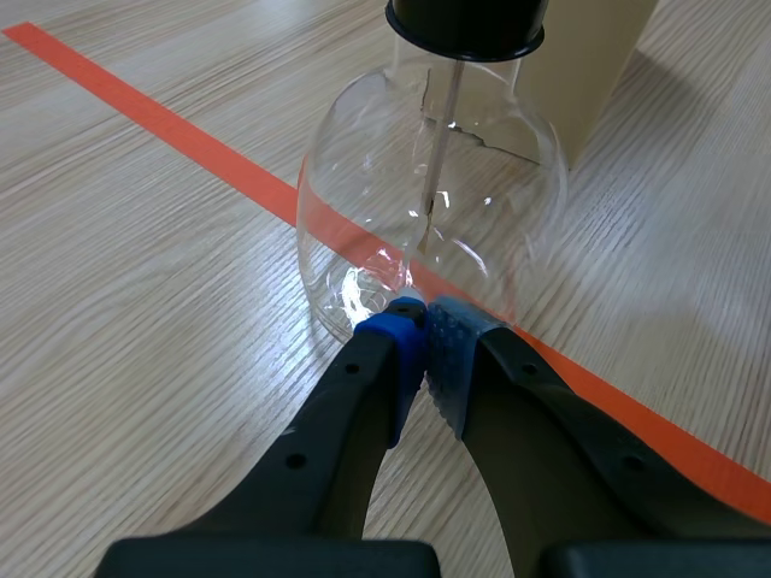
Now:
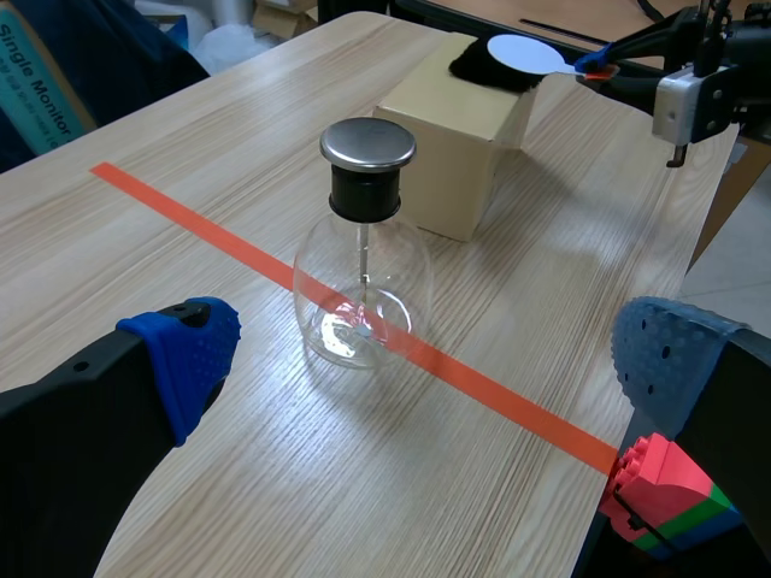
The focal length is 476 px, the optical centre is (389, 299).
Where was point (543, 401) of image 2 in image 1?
[729, 446]
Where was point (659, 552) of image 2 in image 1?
out of view
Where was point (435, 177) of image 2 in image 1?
[541, 51]
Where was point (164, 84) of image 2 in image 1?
out of view
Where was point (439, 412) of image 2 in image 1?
hidden
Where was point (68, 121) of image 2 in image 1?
out of view
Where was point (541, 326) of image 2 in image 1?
[702, 310]
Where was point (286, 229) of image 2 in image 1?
[290, 132]
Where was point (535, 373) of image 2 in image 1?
[705, 391]
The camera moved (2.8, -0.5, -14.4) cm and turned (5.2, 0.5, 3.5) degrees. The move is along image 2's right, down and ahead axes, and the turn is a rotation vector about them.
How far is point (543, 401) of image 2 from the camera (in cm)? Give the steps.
In image 1: (729, 446)
Lens distortion: small
With the camera's turn undone = (729, 446) rotated by (-5.2, -0.5, -3.5) degrees = (743, 472)
Parallax in x = 743 - 543 = 200 px
Pixels from centre = 743 - 389 = 354 px
Depth = (focal length · move right - pixels from centre · move ahead) / parallax = (476 · 2.8 - 354 · (-14.4)) / 200 = (1332.8 - (-5097.6)) / 200 = 6430.4 / 200 = 32.2 cm
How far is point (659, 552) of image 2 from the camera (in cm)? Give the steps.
In image 1: out of view, so can't triangulate
Estimated depth ≈ 28.3 cm
